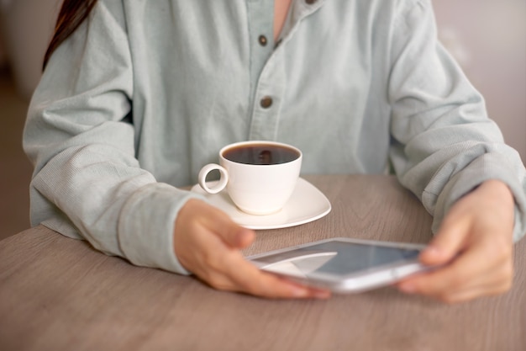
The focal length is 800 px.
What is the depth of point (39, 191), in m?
0.90
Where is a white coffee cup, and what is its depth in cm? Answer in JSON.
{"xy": [255, 175], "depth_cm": 87.5}
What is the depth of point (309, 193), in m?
0.96
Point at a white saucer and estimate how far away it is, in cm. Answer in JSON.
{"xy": [286, 216], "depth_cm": 89.9}
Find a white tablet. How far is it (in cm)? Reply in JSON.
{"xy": [344, 263], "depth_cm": 73.5}
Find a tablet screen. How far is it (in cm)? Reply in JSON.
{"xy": [336, 258], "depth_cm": 75.2}
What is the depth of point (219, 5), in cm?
105.7
